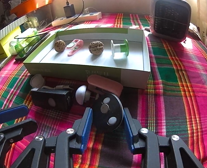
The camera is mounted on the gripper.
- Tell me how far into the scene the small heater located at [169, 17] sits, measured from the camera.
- Somewhere near 19.2 cm.
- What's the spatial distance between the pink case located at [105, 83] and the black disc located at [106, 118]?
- I'd say 4.7 cm.
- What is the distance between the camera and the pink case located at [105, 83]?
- It's about 13.7 cm away.
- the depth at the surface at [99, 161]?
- About 9.4 cm.
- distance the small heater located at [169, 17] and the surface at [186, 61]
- roughly 12.1 cm
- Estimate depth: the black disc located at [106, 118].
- Somewhere near 10.8 cm.
